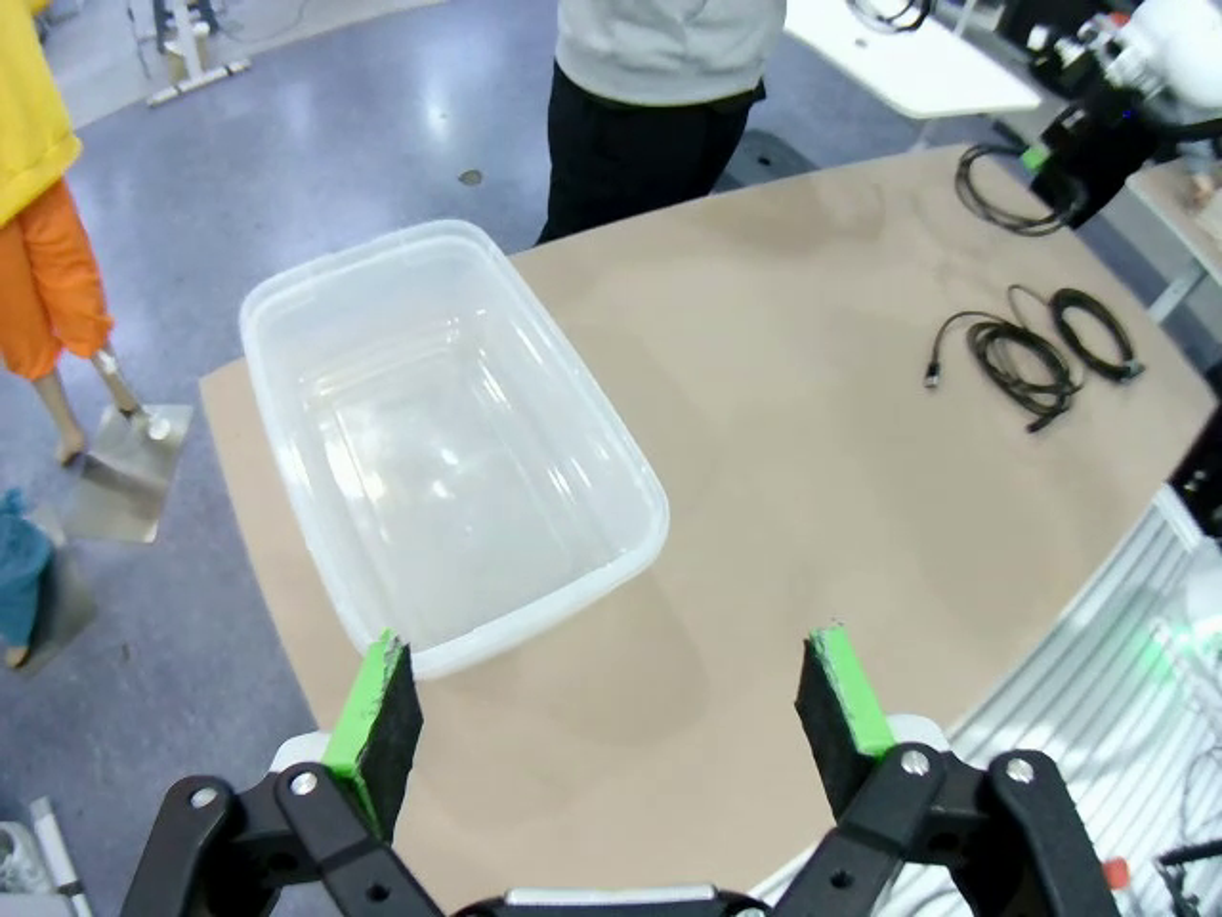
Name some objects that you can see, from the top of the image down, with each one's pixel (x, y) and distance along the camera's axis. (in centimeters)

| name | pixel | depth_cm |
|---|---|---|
| white table | [927, 73] | 113.0 |
| metal base plate | [760, 157] | 162.5 |
| black cable | [1064, 300] | 78.2 |
| black cable | [990, 339] | 71.1 |
| clear plastic bin | [461, 482] | 53.5 |
| metal base plate | [121, 491] | 139.0 |
| metal base plate | [65, 604] | 123.2 |

